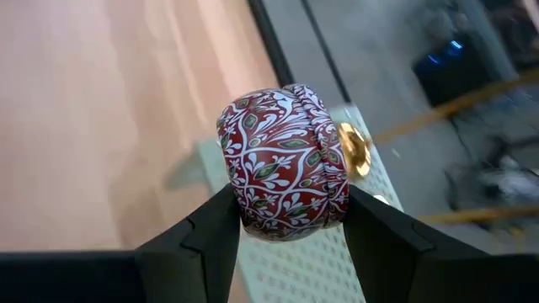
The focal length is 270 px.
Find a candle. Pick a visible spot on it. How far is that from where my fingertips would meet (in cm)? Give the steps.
Where the fingertips would meet: pixel (294, 196), depth ≈ 10.9 cm
Candle: pixel (284, 162), depth ≈ 8.5 cm
Forward = object depth − fingertip depth = 8.5 − 10.9 = -2.4 cm
Right of the fingertips ≈ -0.6 cm
Down from the fingertips ≈ -1.4 cm
Total distance = √(forward² + right² + down²) = √((-2.4)² + (-0.6)² + (-1.4)²) = 2.8 cm
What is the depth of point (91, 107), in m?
0.320
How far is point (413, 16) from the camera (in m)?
2.823
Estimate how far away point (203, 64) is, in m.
0.414
